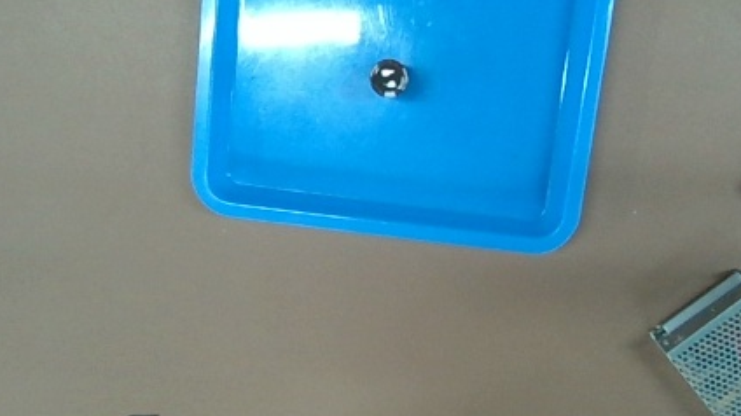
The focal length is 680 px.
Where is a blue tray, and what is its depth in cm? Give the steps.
Location: (493, 11)
Edge pixels: (199, 50), (599, 97)
Size in pixels = √((599 − 199)² + (97 − 50)²) = 403 px
Real size ≈ 33.4 cm
Depth = focal length × real size ÷ size in pixels = 680 × 33.4 ÷ 403 = 56.4 cm
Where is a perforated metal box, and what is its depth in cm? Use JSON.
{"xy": [734, 346], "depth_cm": 58.0}
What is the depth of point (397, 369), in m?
0.632
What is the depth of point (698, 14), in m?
0.570
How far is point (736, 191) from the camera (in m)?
0.594
